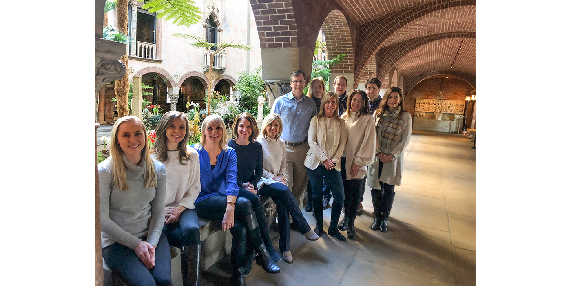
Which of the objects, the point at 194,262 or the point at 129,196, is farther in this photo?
the point at 194,262

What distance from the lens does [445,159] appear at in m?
8.18

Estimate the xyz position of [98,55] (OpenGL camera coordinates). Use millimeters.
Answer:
(-663, 310, -1142)

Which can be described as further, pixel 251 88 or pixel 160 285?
pixel 251 88

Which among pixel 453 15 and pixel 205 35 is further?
pixel 205 35

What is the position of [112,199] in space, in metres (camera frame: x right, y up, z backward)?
(-0.89, -0.29, -1.65)

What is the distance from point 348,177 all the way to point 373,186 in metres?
0.35

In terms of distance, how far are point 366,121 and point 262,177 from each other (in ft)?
3.65

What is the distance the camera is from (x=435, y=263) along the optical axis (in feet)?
8.87

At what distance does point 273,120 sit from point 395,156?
125 centimetres

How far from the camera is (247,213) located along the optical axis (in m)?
2.24

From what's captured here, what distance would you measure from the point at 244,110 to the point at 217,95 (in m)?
1.94

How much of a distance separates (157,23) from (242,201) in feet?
44.1

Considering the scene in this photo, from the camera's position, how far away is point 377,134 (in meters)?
3.28

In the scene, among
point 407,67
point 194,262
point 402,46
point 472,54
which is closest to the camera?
point 194,262

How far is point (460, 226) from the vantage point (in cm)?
356

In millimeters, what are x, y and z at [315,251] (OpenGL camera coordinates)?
(260, -934, -2793)

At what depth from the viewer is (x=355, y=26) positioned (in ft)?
22.6

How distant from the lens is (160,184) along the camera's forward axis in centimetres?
182

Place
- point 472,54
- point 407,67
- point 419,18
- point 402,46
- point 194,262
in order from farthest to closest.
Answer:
1. point 407,67
2. point 472,54
3. point 402,46
4. point 419,18
5. point 194,262

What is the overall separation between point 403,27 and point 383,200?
16.9 ft

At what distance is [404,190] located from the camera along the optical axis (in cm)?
500

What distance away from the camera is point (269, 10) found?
4.18 m
